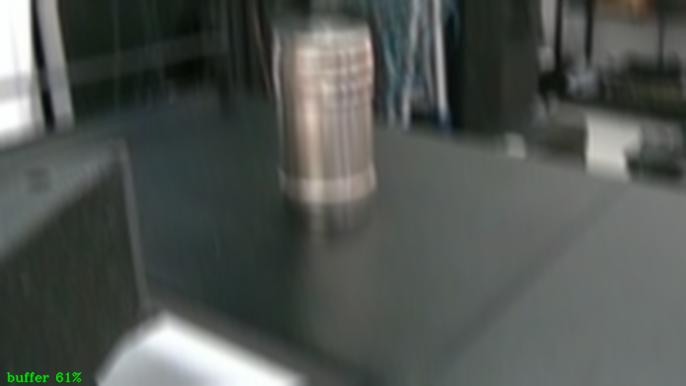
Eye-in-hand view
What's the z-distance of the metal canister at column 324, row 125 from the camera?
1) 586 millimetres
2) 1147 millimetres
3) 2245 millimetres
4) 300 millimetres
4
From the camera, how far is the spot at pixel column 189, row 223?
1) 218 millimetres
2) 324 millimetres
2
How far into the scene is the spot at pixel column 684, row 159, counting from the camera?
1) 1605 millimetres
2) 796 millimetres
1
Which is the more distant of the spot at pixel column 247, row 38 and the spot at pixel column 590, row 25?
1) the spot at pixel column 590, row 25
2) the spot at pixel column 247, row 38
1
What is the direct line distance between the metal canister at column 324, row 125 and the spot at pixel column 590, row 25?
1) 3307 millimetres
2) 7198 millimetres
1
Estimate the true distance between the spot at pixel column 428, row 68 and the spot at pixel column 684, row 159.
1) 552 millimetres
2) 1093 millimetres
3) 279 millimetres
2
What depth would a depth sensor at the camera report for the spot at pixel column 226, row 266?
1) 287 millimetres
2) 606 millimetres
1
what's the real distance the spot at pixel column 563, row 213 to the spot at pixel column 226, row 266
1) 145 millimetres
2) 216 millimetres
1
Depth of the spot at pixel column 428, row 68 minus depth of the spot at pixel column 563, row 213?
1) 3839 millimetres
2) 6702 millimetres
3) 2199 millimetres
3
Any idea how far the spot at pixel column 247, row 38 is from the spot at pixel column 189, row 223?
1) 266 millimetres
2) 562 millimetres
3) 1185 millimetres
3
